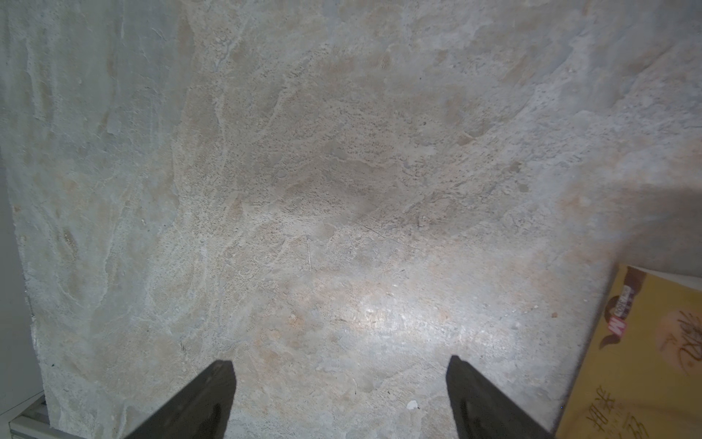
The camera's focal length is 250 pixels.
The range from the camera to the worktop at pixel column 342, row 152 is 17 cm.
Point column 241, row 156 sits 19 cm from the camera.
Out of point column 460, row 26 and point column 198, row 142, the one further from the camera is point column 198, row 142.
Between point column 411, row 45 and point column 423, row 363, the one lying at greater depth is point column 423, row 363.
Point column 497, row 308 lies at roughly 16 cm from the camera.
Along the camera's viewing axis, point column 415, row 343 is 18 cm out.
